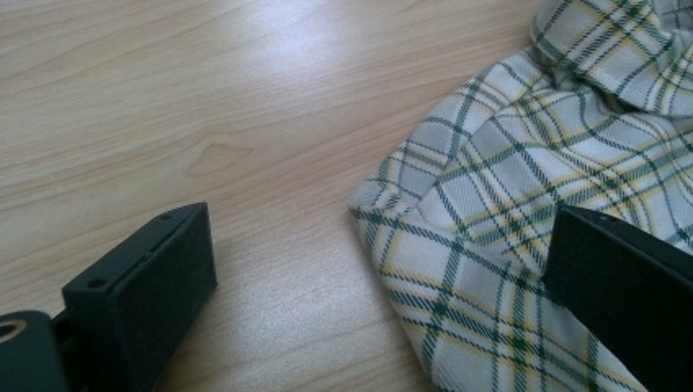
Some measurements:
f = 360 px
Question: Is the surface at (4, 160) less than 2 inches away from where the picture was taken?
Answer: No

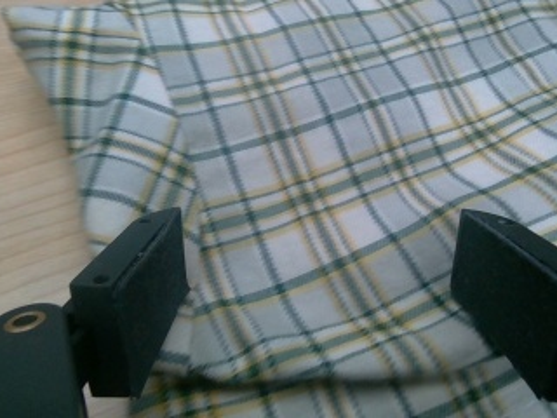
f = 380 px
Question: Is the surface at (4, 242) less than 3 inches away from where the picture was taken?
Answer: No

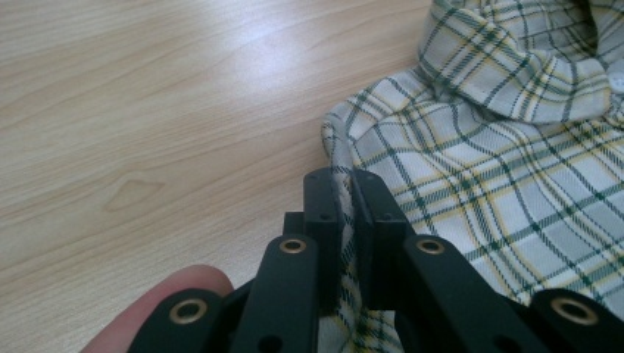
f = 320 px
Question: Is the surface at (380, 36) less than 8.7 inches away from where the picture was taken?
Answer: Yes

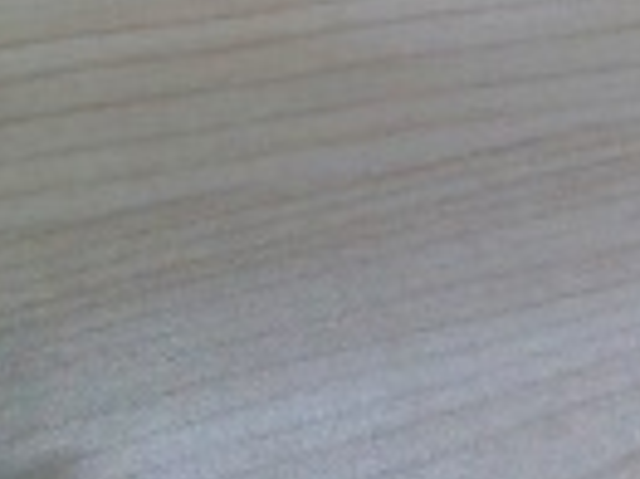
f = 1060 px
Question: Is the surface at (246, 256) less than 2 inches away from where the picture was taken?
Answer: No

